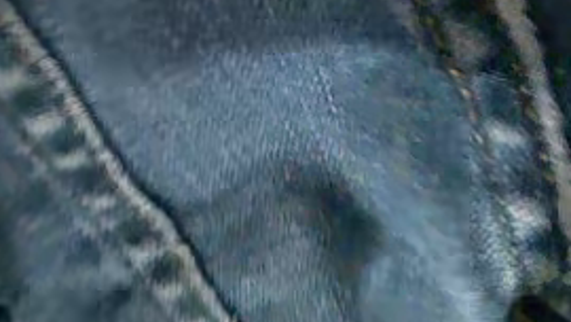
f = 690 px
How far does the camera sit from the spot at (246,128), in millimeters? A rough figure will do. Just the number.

91

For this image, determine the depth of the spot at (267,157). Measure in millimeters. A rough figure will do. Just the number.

93

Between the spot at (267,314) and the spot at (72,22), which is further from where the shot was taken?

spot at (267,314)

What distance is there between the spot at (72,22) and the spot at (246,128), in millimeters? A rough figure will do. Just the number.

26

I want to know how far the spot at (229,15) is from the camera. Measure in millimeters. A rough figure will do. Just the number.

84

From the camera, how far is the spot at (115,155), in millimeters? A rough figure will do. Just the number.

91

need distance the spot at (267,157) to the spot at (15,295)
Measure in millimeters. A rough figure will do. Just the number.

41

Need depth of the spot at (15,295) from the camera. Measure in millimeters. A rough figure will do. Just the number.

98

